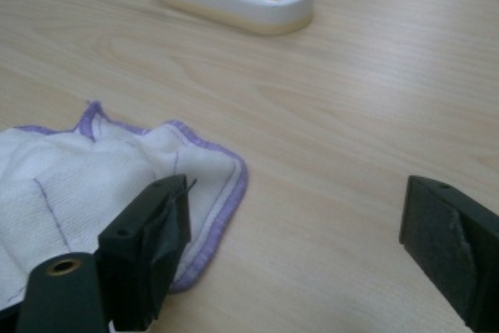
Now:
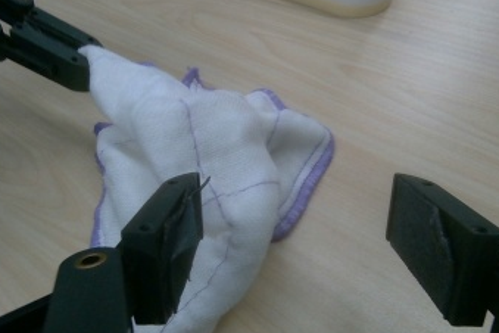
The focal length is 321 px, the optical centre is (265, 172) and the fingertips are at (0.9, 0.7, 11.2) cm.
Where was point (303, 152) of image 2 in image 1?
[213, 188]
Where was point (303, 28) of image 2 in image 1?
[223, 49]
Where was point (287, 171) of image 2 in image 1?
[197, 211]
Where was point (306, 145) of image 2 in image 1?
[216, 180]
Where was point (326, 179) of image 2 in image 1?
[238, 214]
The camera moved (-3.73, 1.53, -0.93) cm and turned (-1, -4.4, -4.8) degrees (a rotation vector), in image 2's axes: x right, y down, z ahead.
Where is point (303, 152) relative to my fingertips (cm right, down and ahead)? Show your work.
In image 1: (213, 188)
Lens distortion: small
With the camera's turn undone = (213, 188) rotated by (1, 4.4, 4.8) degrees = (237, 179)
Disparity in x = 237 - 303 = -66 px
Pixels from centre = 237 - 265 = -28 px
Depth = (focal length * move right - pixels from centre * move ahead) / disparity = (321 * (-3.73) - (-28) * (-0.93)) / (-66) = (-1197.33 - 26.04) / (-66) = -1223.37 / (-66) = 18.5 cm
Right of the camera = (x - centre x) * depth / focal length = (303 - 265) * 18.5 / 321 = 2.2 cm
Down from the camera = (y - centre y) * depth / focal length = (152 - 172) * 18.5 / 321 = -1.2 cm
From the fingertips = (right, down, depth) - fingertips = (2.2, -1.2, 18.5) - (0.9, 0.7, 11.2) = (1.3, -1.9, 7.3) cm
Would closing now pinch that exact spot? no
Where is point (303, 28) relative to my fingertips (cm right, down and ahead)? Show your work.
In image 1: (223, 49)
Lens distortion: small
With the camera's turn undone = (223, 49) rotated by (1, 4.4, 4.8) degrees = (258, 41)
Disparity in x = 258 - 303 = -45 px
Pixels from centre = 258 - 265 = -7 px
Depth = (focal length * move right - pixels from centre * move ahead) / disparity = (321 * (-3.73) - (-7) * (-0.93)) / (-45) = (-1197.33 - 6.51) / (-45) = -1203.84 / (-45) = 26.8 cm
Right of the camera = (x - centre x) * depth / focal length = (303 - 265) * 26.8 / 321 = 3.2 cm
Down from the camera = (y - centre y) * depth / focal length = (28 - 172) * 26.8 / 321 = -12.0 cm
From the fingertips = (right, down, depth) - fingertips = (3.2, -12.0, 26.8) - (0.9, 0.7, 11.2) = (2.3, -12.7, 15.6) cm
Would closing now pinch that exact spot? no
